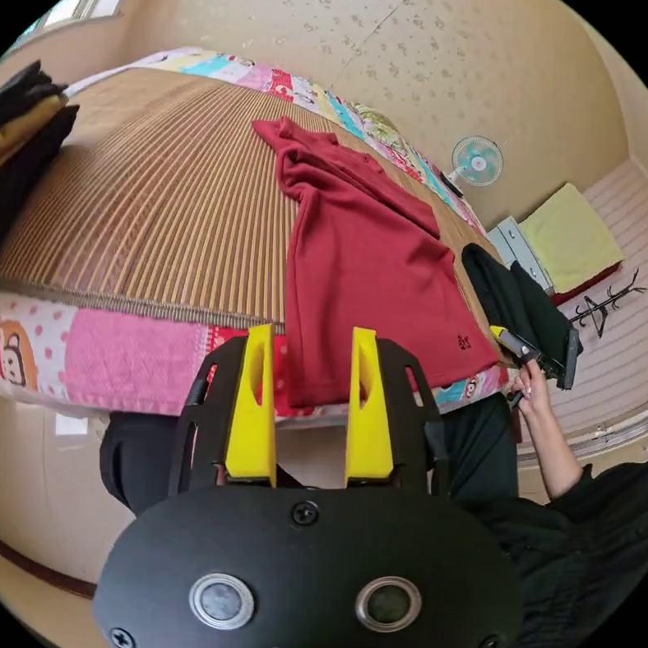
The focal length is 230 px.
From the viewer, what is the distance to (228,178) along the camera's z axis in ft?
1.044

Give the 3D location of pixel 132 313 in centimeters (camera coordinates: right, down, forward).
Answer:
(-18.6, -1.2, 17.9)

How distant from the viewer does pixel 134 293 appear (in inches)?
7.29

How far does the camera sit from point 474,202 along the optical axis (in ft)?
6.859

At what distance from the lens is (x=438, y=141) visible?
4.840 feet

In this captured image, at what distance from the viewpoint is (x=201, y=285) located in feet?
0.742

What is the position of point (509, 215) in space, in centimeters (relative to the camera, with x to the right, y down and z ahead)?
(233.8, -137.5, 218.2)

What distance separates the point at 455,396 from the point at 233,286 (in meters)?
0.458

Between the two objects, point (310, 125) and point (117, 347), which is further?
point (310, 125)

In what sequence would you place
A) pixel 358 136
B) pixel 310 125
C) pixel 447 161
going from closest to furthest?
pixel 310 125 < pixel 358 136 < pixel 447 161

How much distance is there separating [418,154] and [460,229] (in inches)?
39.82

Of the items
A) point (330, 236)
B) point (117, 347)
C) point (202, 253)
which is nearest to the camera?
point (117, 347)

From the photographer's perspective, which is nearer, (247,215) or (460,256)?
(247,215)

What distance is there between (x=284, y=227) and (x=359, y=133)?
997mm

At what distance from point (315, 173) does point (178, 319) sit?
0.347 metres

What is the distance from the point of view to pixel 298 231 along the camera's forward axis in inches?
12.57

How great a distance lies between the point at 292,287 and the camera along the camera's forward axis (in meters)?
0.276

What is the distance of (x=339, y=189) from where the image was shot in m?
0.398

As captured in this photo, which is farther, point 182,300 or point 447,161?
point 447,161

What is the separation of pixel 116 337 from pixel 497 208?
3.310 metres

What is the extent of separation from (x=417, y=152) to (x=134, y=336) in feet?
7.290

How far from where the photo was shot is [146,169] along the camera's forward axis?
0.247 meters

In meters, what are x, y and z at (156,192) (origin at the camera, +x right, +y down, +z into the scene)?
(-0.233, -0.188, 0.243)
